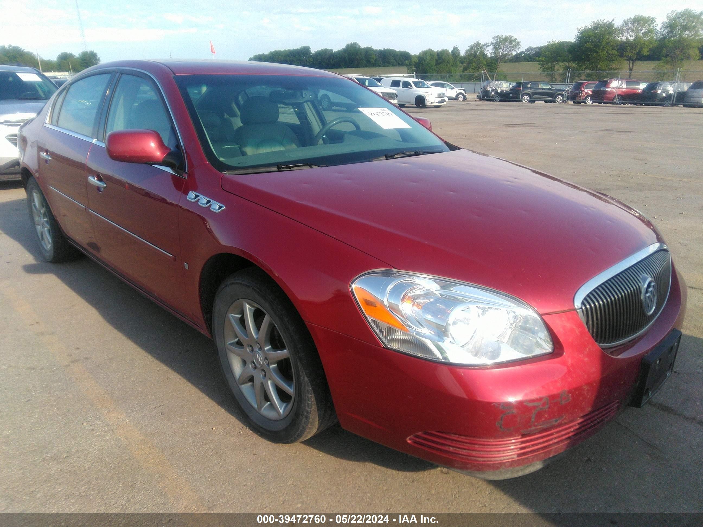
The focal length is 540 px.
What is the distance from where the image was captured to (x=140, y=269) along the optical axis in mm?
3139

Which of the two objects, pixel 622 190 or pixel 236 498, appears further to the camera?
pixel 622 190

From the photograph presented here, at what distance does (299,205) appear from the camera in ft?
7.16

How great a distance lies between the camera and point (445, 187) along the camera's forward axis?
2.48m

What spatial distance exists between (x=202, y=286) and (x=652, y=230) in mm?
2123

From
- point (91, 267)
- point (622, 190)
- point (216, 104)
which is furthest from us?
point (622, 190)

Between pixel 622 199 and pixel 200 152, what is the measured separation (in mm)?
5684

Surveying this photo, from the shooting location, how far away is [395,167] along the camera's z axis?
108 inches

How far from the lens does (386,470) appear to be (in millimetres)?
2244

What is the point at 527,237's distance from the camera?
80.9 inches

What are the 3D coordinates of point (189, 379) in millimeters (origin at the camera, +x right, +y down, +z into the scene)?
(-876, 627, 2934)

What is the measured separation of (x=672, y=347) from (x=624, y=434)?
517 mm

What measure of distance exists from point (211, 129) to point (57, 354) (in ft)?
5.45

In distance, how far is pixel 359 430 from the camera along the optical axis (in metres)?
2.02

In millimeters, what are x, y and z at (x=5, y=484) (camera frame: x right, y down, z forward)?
(-1376, 878, 2160)

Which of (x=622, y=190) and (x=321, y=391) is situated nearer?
(x=321, y=391)

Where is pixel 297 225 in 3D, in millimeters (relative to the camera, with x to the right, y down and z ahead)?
(-207, -148, 2105)

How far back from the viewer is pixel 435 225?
6.77 ft

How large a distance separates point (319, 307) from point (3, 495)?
144 cm

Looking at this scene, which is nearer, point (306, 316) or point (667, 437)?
point (306, 316)

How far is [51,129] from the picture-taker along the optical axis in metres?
4.21

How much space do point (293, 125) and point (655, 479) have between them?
7.87 ft

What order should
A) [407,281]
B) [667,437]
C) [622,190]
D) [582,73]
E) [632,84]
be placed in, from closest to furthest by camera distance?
[407,281] < [667,437] < [622,190] < [632,84] < [582,73]
